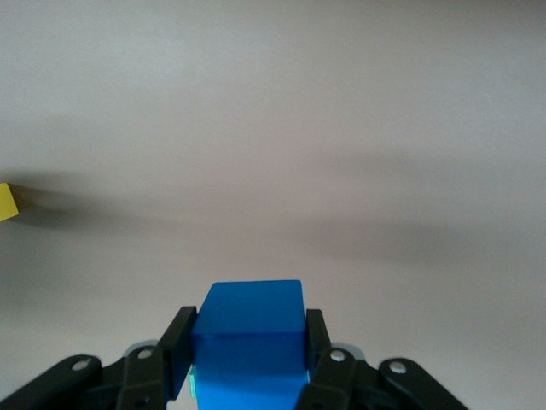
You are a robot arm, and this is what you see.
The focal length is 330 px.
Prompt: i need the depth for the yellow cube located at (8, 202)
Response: It's roughly 484 mm from the lens.

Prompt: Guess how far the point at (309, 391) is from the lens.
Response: It's 91 mm away.

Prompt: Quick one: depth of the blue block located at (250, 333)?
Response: Depth: 136 mm.

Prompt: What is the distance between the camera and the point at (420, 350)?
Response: Approximately 540 mm.

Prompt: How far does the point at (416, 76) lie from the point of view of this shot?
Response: It's 414 mm away.

